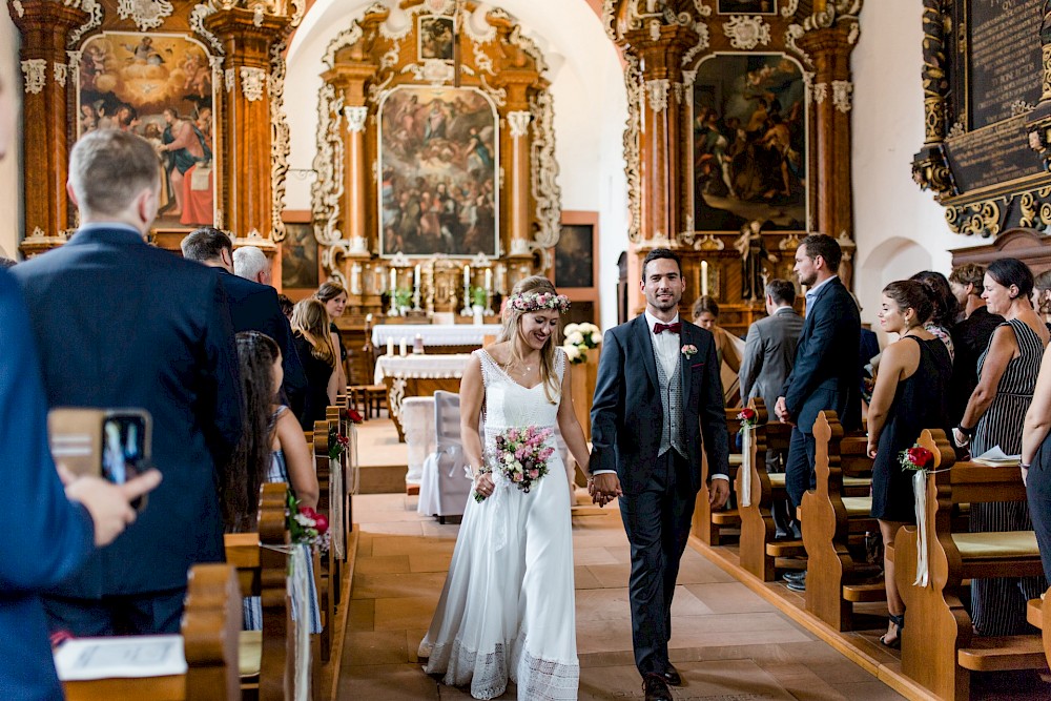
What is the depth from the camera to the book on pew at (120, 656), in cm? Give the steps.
Edge pixels: (54, 661), (184, 653)
Actual size across the view ~ 20.7 cm
Apparent size = sqrt((184 - 54)**2 + (661 - 653)**2) = 130 px
Focal length ~ 980 px
Depth = focal length * actual size / apparent size = 980 * 20.7 / 130 = 156.0 cm
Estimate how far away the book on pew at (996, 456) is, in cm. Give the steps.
Edge pixels: (971, 458), (1020, 458)
Actual size across the view ~ 22.8 cm
Apparent size = 1020 - 971 = 49 px
Depth = focal length * actual size / apparent size = 980 * 22.8 / 49 = 456.0 cm
